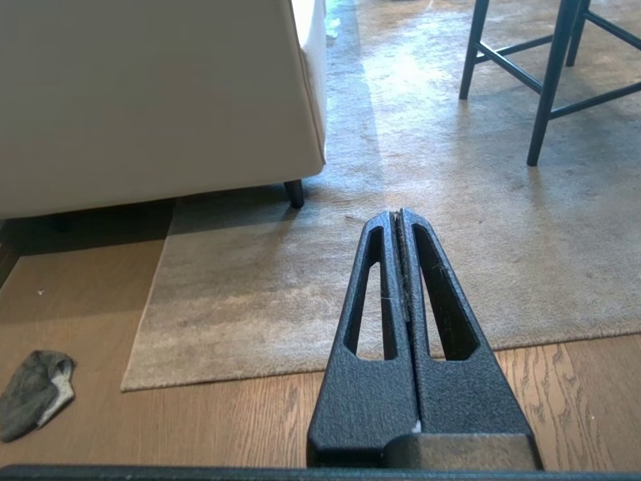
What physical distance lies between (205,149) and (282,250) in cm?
28.2

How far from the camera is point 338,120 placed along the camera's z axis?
134.6cm

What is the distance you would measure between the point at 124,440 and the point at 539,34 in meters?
1.743

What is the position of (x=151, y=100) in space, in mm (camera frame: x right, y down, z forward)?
(-311, -259, 831)

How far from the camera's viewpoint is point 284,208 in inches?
44.34

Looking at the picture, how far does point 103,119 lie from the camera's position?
2.829 feet

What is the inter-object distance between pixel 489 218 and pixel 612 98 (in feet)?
1.477

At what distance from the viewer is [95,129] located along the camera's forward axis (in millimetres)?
880

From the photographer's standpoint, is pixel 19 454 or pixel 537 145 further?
pixel 537 145

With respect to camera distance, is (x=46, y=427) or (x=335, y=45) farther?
(x=335, y=45)

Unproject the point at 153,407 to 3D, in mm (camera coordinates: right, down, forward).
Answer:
(-315, 317, 845)

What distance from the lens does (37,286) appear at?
1113 mm

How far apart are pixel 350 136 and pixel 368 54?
1.649ft

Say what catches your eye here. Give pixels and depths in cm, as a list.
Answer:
- cloth (33,394): 88.0 cm

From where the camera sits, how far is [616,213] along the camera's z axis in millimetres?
920

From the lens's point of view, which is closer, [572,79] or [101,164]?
[101,164]

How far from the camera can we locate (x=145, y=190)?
0.995 meters

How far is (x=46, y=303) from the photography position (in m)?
1.070
